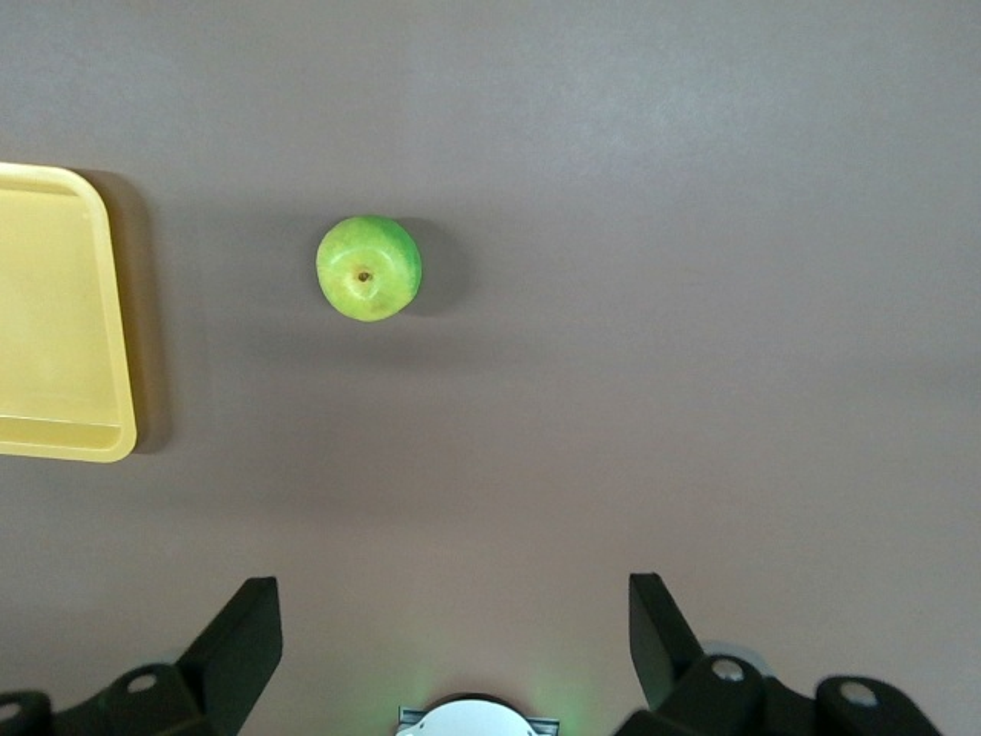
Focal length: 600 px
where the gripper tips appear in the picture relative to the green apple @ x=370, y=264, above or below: Below.
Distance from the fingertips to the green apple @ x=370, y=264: 32.2 cm.
